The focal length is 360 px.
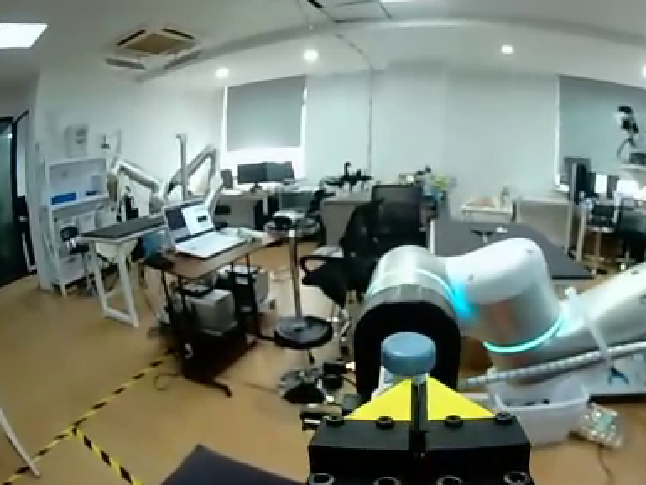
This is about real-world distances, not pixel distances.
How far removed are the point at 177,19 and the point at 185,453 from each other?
3.408 meters

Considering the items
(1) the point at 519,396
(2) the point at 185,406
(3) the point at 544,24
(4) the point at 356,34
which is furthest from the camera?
(4) the point at 356,34

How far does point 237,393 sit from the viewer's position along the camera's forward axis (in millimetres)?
1840

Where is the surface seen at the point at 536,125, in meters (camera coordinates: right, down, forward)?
(2.784, -1.643, 3.994)

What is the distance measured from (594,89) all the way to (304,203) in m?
4.384

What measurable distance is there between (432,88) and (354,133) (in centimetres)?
126.6

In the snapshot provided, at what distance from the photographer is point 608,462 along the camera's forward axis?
940 millimetres

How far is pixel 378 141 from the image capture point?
15.866 ft

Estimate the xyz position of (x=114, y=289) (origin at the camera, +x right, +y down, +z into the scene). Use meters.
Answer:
(-2.317, 0.475, 3.393)

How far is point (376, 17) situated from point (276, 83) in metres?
2.589

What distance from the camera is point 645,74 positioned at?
2616 millimetres

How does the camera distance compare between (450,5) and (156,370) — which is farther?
(450,5)

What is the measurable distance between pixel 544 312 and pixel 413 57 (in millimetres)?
4597

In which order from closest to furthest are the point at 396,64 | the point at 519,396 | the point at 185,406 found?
the point at 519,396
the point at 185,406
the point at 396,64

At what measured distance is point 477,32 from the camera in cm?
286.8

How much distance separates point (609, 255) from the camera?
3383 mm

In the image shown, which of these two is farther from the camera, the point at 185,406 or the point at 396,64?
the point at 396,64

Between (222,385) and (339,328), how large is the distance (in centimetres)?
88.3

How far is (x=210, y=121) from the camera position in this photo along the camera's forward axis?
5.797 meters

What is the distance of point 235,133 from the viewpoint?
5.708 metres

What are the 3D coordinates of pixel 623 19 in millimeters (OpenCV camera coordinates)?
(2377, -2013, 1769)

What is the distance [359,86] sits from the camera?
15.639 feet

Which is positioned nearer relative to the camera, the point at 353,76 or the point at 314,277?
the point at 314,277
